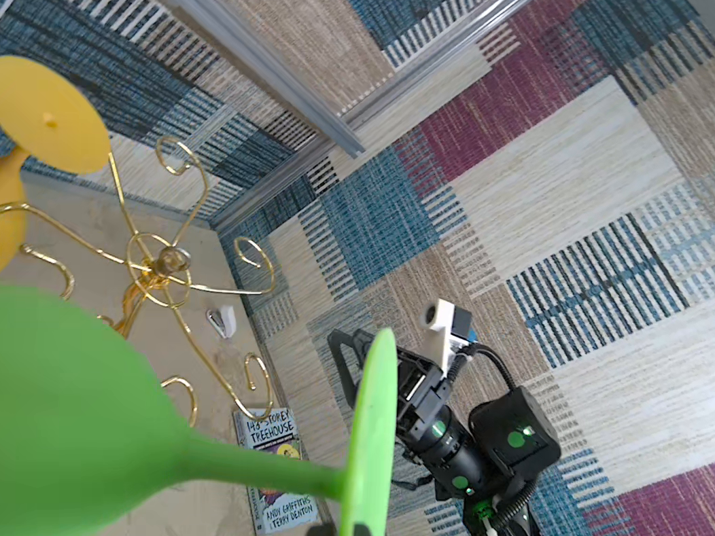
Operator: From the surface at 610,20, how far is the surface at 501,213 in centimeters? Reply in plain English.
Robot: Taking depth into account, the surface at 610,20 and the surface at 501,213 are 33.8 cm apart.
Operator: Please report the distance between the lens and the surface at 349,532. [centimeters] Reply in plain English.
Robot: The surface at 349,532 has a depth from the camera of 8.2 cm.
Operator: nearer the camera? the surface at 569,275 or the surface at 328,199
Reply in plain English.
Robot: The surface at 569,275 and the surface at 328,199 differ in depth, and the closer of them is the surface at 569,275.
